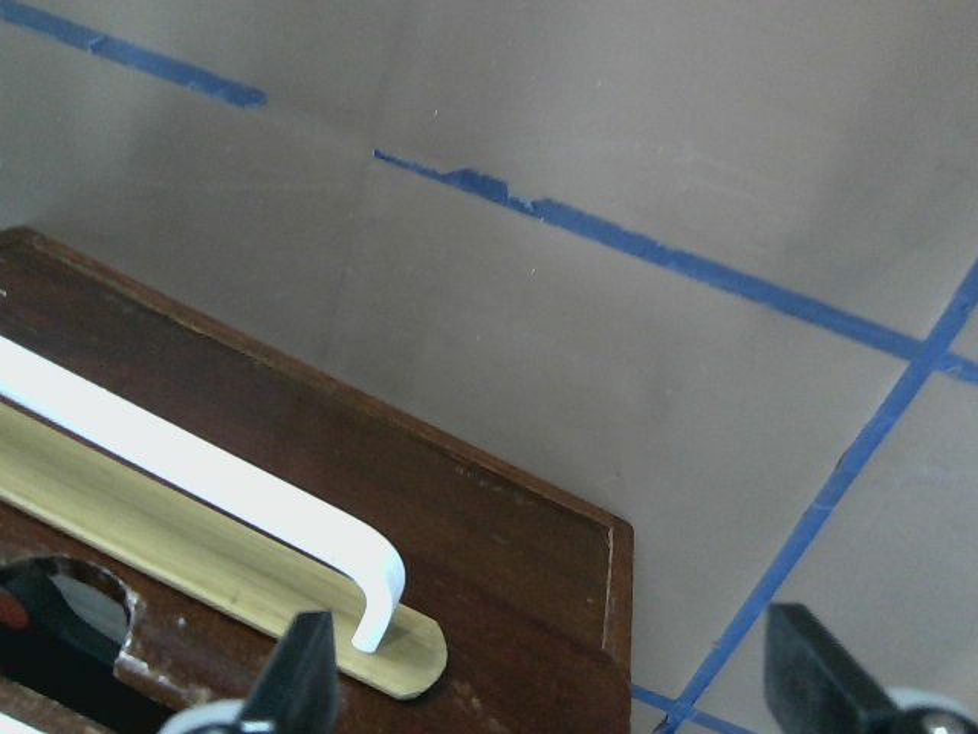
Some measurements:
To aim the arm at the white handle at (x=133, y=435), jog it 10.8 cm to the left and 3.6 cm up.
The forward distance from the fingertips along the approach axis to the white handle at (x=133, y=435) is 3.4 cm.
